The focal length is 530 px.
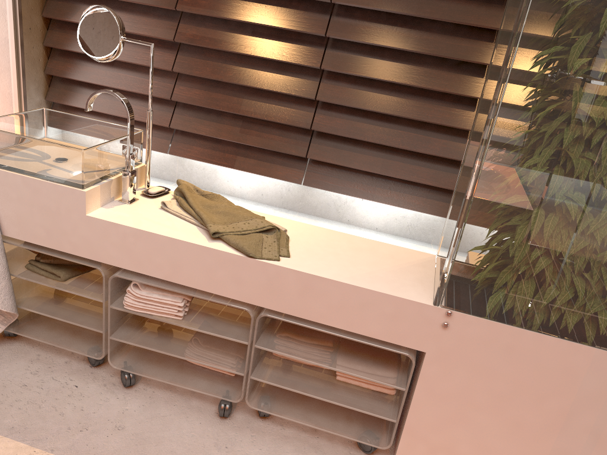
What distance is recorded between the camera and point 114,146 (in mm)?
1697

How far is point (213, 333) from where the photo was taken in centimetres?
165

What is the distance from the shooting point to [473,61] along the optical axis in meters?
2.98

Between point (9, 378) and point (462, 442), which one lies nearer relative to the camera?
point (462, 442)

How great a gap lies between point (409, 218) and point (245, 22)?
1.65 meters

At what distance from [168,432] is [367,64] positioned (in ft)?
7.73

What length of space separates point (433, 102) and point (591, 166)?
206 centimetres

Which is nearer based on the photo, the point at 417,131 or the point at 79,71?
the point at 417,131

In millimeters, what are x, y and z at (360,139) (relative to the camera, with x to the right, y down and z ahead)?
(356, -554, 3306)

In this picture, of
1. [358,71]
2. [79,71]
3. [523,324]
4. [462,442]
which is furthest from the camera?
[79,71]

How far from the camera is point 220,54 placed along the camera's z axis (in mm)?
3421

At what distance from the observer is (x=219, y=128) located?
355 cm

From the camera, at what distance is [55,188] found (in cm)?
161

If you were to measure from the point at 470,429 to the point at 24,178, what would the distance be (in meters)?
1.55

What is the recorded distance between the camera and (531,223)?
1.28 meters

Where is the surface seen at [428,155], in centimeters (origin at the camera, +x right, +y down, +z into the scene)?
(79, -45, 331)

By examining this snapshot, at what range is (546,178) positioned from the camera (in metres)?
1.24

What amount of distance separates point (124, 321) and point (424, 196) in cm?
215

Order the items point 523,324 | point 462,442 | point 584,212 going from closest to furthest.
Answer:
point 584,212 < point 523,324 < point 462,442

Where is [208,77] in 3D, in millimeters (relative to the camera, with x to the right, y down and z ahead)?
(-618, -972, 3415)

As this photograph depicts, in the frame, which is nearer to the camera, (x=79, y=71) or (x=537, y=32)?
(x=537, y=32)

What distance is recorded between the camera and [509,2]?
4.49ft

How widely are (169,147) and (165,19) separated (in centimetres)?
83
